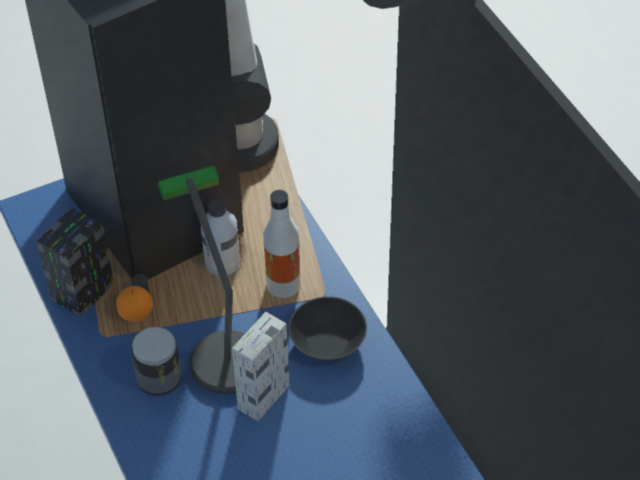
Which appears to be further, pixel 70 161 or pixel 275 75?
pixel 275 75

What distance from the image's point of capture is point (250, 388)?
2.29m

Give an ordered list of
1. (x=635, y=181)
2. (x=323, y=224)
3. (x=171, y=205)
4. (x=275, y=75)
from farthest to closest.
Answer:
1. (x=275, y=75)
2. (x=323, y=224)
3. (x=171, y=205)
4. (x=635, y=181)

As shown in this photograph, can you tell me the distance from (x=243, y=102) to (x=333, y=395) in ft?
1.84

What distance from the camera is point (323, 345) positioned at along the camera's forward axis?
96.34 inches

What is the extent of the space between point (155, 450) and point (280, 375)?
9.18 inches

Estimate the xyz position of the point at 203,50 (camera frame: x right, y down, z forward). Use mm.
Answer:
(-180, -293, 2244)

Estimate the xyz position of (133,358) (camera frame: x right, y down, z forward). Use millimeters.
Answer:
(-301, 191, 2339)

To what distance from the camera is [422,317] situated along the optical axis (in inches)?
131.11

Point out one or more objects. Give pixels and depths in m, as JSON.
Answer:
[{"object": "bottle", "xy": [223, 237], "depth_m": 2.472}]

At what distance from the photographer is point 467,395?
3.24 m

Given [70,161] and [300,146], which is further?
[300,146]

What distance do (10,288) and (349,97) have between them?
1.12 metres

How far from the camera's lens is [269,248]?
7.957 feet

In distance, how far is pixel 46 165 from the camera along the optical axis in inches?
158.22

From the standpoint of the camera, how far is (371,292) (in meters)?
3.72

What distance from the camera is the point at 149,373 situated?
7.662 ft

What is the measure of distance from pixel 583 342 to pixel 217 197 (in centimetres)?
69.8
